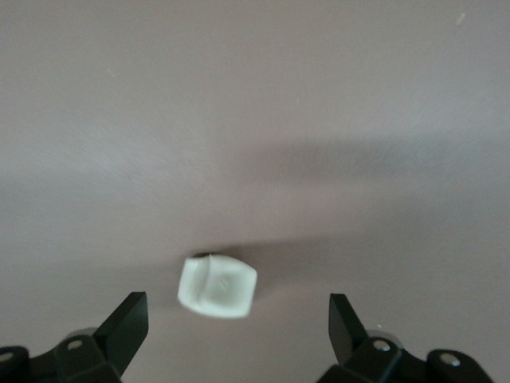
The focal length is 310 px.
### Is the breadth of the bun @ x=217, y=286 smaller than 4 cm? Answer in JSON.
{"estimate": false}

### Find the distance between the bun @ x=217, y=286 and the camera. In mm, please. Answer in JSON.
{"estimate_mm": 239}

